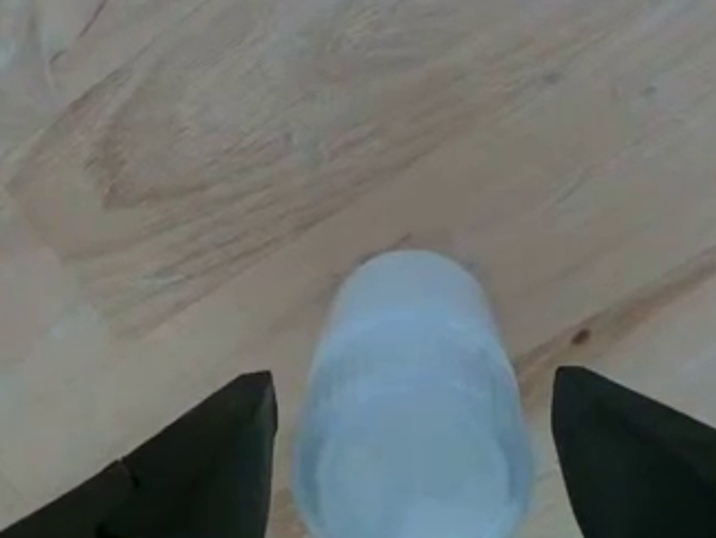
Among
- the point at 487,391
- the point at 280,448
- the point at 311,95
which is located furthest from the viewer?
the point at 280,448

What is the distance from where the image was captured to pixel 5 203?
16.0 centimetres

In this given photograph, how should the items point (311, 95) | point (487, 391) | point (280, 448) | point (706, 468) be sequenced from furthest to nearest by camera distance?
point (280, 448) > point (311, 95) > point (487, 391) > point (706, 468)

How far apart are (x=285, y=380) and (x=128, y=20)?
0.085 m

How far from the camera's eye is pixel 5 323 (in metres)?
0.169

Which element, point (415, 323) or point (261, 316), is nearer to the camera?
point (415, 323)

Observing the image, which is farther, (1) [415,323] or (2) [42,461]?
(2) [42,461]

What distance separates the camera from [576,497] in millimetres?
98

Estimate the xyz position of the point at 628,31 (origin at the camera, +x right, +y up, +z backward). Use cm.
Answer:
(5.2, 4.5, -13.6)

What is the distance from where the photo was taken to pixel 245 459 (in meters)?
0.085

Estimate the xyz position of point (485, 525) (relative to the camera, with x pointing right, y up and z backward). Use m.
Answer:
(0.018, -0.036, -0.099)

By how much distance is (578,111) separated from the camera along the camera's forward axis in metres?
0.142

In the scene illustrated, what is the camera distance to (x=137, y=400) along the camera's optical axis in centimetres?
17.1

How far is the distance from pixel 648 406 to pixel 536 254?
64mm

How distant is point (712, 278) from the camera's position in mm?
148

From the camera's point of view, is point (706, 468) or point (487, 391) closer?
point (706, 468)

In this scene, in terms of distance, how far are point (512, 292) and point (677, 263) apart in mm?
34

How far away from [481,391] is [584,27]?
0.079m

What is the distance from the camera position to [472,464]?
0.318ft

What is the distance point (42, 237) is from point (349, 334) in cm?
8.6

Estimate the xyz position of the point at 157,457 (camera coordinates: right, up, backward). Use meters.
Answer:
(-0.021, -0.020, -0.075)

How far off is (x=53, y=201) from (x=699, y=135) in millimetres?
137

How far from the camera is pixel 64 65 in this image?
0.149 meters
